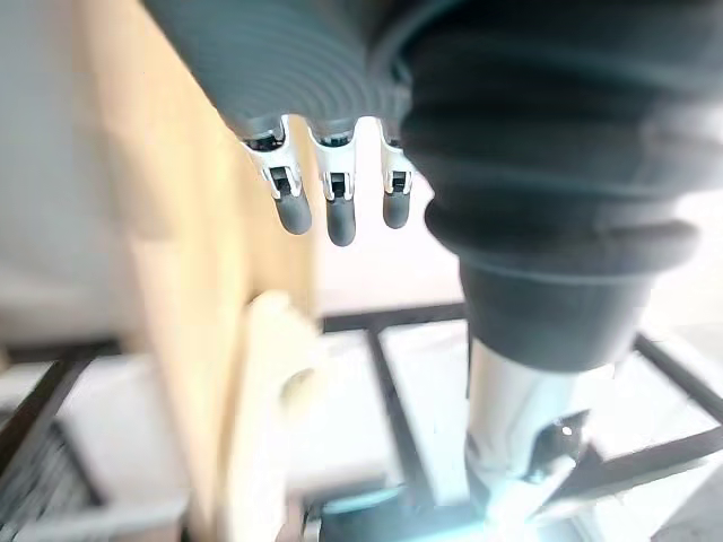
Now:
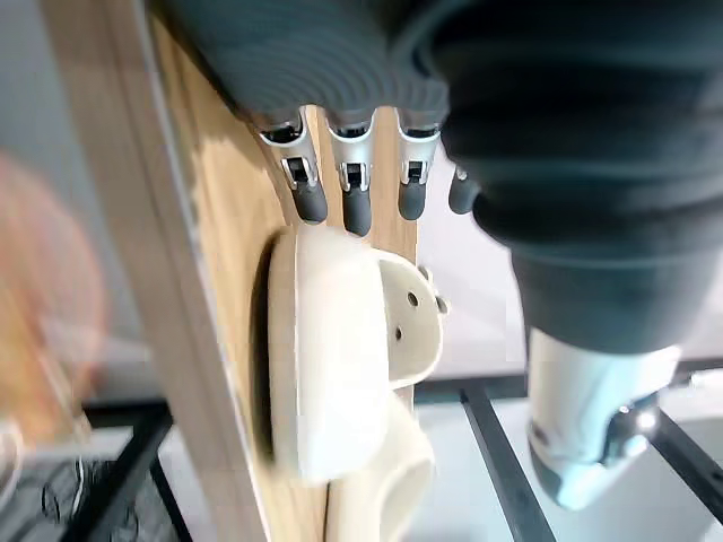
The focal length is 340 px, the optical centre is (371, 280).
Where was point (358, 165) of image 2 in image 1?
moved
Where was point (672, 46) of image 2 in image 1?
on the gripper
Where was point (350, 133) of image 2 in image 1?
on the gripper
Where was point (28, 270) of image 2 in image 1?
out of view
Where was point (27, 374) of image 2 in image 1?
out of view
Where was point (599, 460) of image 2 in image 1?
on the gripper
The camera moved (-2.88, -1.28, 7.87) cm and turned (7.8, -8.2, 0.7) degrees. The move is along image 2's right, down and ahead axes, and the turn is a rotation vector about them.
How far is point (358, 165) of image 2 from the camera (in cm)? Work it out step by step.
Match in image 1: it moved, so can't triangulate
Estimated depth: about 12.8 cm
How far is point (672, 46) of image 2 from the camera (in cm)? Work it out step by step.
Match in image 1: it moves with the camera, so can't triangulate
Estimated depth: about 4.0 cm
